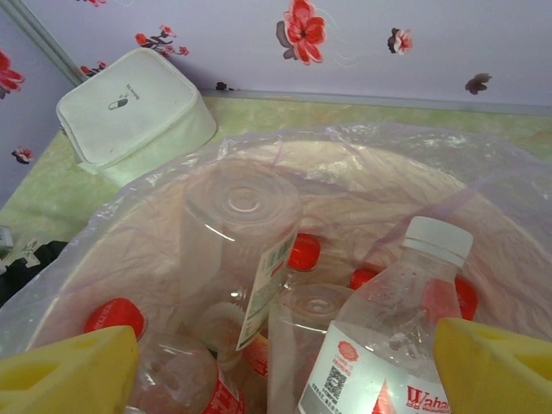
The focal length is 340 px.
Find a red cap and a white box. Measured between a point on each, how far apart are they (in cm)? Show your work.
Red cap: pixel (305, 252), depth ≈ 26.7 cm
White box: pixel (139, 116), depth ≈ 57.6 cm
Offset across the image ≈ 32.5 cm
Depth offset = 57.6 - 26.7 = 30.9 cm
Distance = sqrt(offset across the image^2 + depth offset^2) = sqrt(32.5^2 + 30.9^2) = 44.8 cm
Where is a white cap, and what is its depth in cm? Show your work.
Position in the image: (440, 239)
Edges: (432, 255), (444, 222)
Size in pixels = sqrt((444 - 432)^2 + (255 - 222)^2) = 35 px
True size ≈ 1.8 cm
Depth = focal length * true size / size in pixels = 340 * 1.8 / 35 = 17.5 cm
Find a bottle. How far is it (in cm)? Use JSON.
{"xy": [374, 366], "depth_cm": 15.4}
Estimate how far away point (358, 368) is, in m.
0.158
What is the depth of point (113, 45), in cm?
71.4
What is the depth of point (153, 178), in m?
0.197
